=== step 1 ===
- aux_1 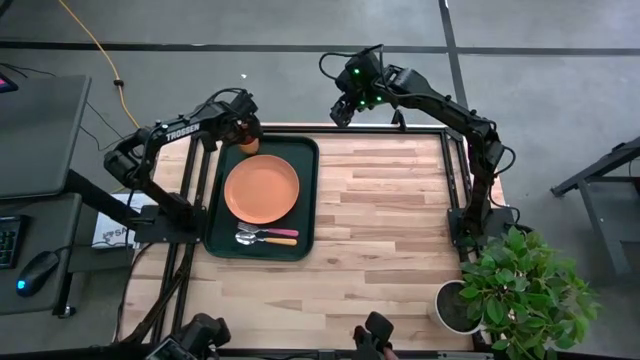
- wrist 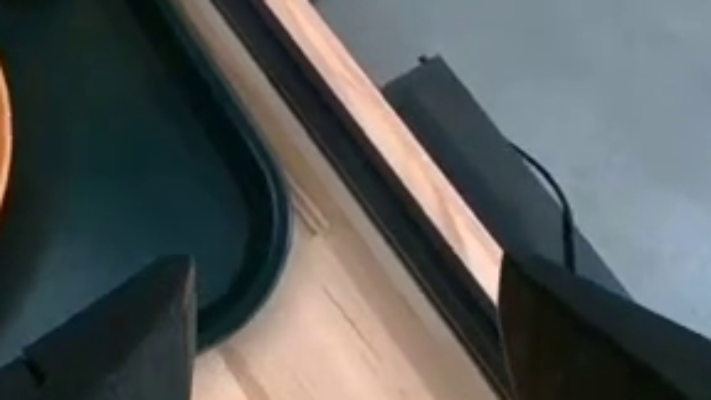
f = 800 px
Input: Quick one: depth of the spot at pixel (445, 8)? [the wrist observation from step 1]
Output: The camera is 1.43 m from the spot at pixel (445, 8).
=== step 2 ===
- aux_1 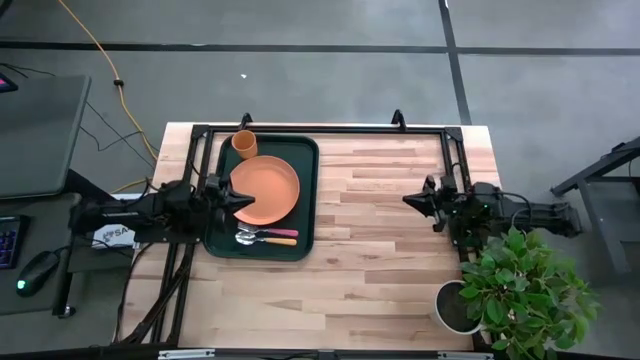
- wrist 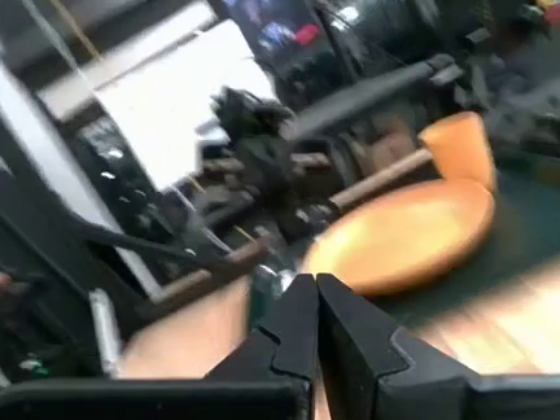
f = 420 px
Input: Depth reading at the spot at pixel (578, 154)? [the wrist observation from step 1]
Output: Maybe 1.35 m.
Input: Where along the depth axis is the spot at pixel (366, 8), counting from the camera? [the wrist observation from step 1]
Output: 1.42 m.
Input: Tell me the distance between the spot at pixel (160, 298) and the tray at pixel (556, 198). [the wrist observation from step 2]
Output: Looks like 0.69 m.
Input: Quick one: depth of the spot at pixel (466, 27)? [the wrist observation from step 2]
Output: 2.97 m, roughly.
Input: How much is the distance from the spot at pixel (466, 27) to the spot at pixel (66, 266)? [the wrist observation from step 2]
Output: The distance is about 3.27 m.
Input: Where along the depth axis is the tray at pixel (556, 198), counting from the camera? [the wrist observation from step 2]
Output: The depth is 0.48 m.
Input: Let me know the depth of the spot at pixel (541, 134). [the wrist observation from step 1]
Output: Somewhere near 1.35 m.
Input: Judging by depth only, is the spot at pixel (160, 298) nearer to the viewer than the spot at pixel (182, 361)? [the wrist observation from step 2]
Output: no
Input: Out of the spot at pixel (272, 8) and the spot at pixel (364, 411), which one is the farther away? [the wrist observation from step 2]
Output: Farther: the spot at pixel (272, 8)
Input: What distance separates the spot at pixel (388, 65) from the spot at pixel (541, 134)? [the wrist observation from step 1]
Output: About 0.28 m.
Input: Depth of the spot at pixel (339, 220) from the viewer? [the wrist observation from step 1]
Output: I'd estimate 0.40 m.
